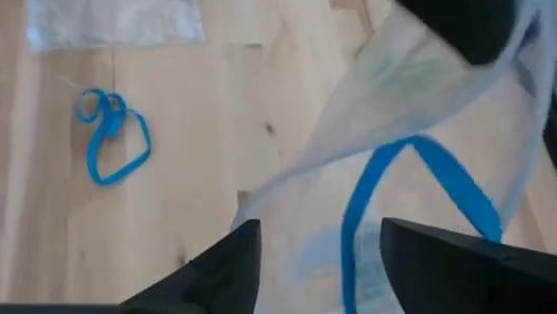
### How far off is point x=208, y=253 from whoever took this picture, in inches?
3 inches

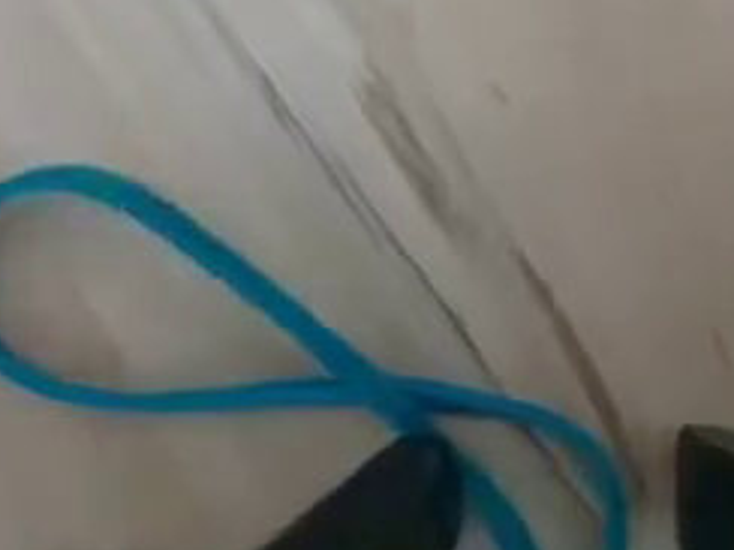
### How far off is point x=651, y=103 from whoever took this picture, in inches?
4 inches

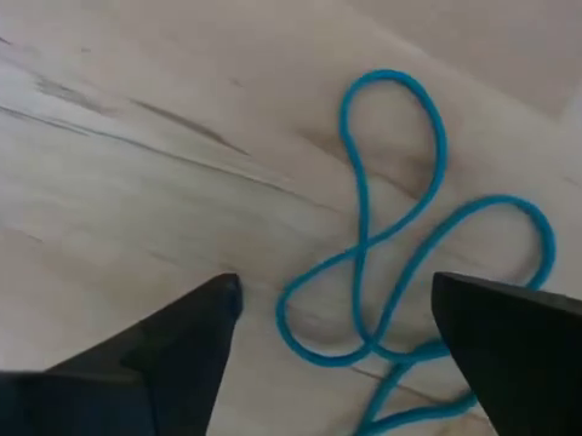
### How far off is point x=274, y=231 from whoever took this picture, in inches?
4 inches

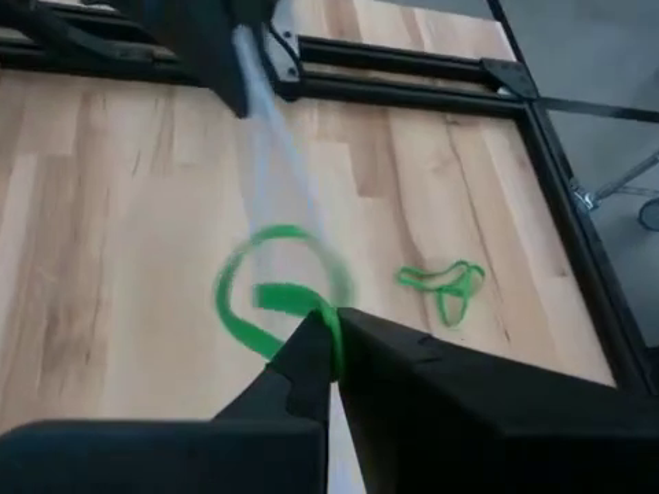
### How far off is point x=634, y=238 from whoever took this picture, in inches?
65 inches

